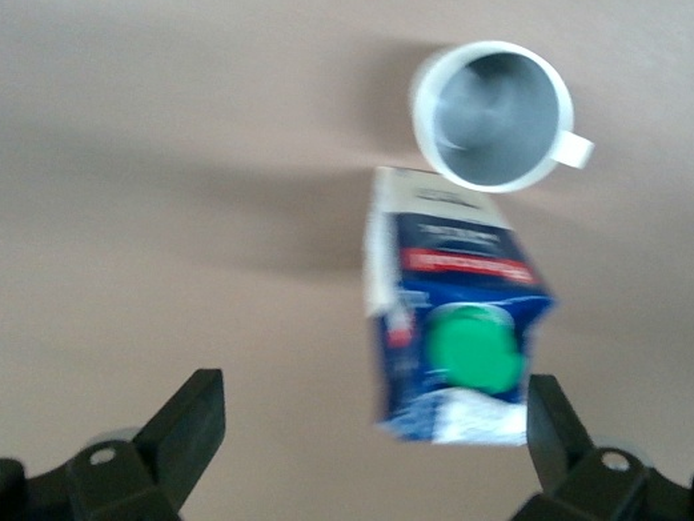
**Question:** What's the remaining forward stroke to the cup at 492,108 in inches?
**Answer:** 9 inches

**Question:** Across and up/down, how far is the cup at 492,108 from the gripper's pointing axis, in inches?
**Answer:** 3 inches right, then 5 inches up

